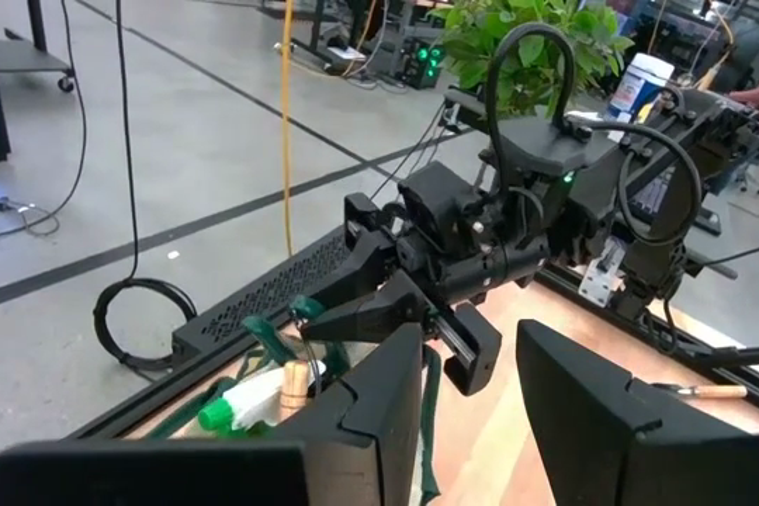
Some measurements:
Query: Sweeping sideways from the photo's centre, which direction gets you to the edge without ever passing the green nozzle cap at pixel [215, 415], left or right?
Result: Right.
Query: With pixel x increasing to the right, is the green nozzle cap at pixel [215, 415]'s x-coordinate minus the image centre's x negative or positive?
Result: Negative.
